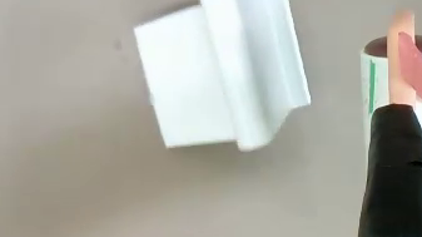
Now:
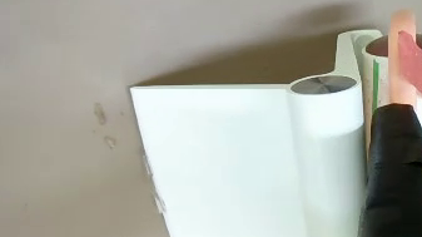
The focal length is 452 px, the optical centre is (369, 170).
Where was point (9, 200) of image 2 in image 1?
[57, 98]
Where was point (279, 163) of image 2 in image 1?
[204, 52]
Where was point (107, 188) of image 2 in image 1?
[116, 91]
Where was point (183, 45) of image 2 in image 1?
[160, 6]
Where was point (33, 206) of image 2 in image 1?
[71, 101]
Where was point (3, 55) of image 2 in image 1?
[58, 15]
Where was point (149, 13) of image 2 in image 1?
out of view
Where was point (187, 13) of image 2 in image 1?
out of view
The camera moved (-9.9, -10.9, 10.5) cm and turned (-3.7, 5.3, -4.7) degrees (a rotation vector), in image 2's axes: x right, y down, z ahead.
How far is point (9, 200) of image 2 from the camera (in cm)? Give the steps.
Same point in image 1: (57, 98)
Lens distortion: too large to triangulate
Depth ≈ 16.1 cm
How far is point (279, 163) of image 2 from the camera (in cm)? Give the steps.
Same point in image 1: (204, 52)
Lens distortion: too large to triangulate
Depth ≈ 17.4 cm
